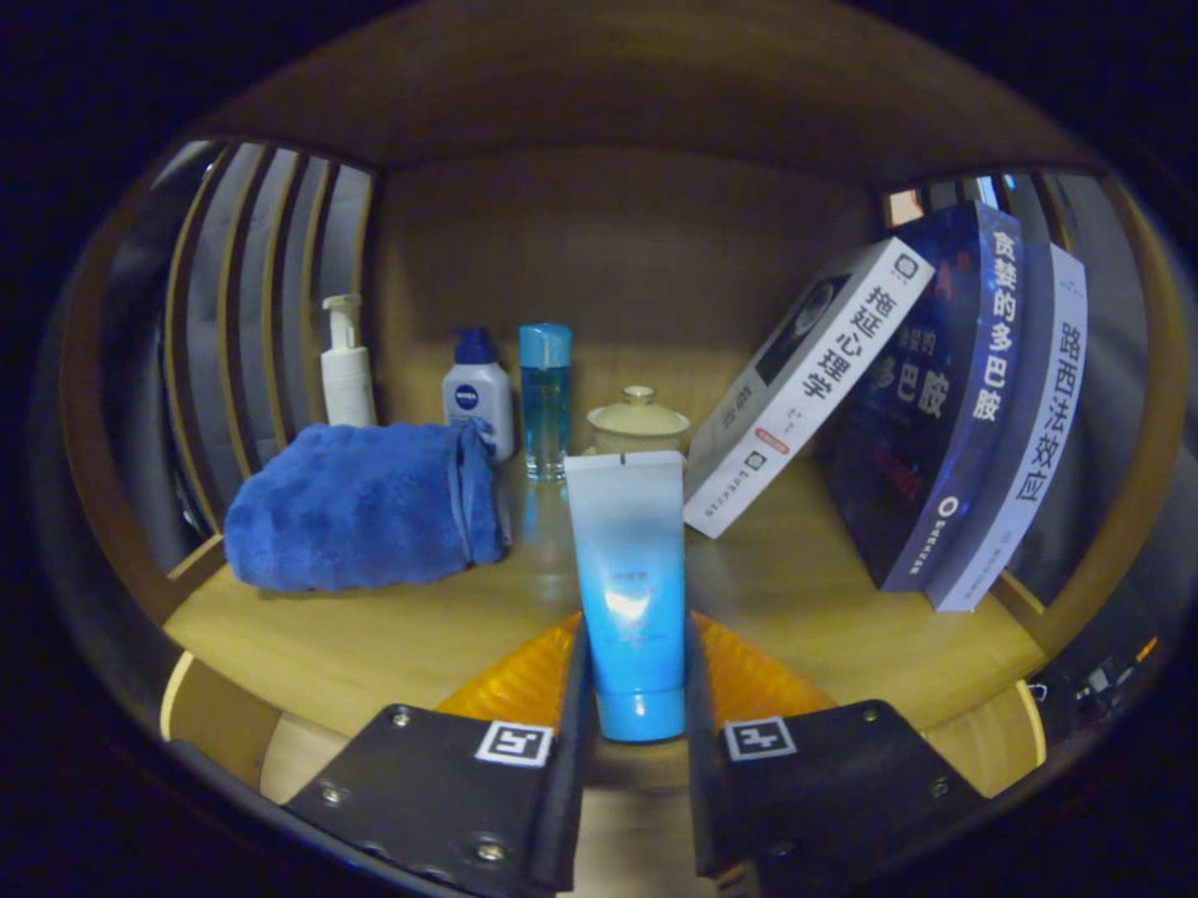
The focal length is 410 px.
- the blue tube at [629, 586] broader than 0.079 m
a. No
b. Yes
- a. No
- Hey, which is nearer the camera, the blue tube at [629, 586] or the wooden table at [355, 636]?
a. the wooden table
b. the blue tube
- b. the blue tube
- Estimate, in the real 3D scene, the distance from the wooden table at [355, 636] to the lidded cup at [638, 424].
a. 0.51 m
b. 1.04 m
c. 0.25 m
- c. 0.25 m
- What's the z-distance of the lidded cup at [638, 424] from the camera?
a. 0.30 m
b. 0.13 m
c. 0.20 m
- a. 0.30 m
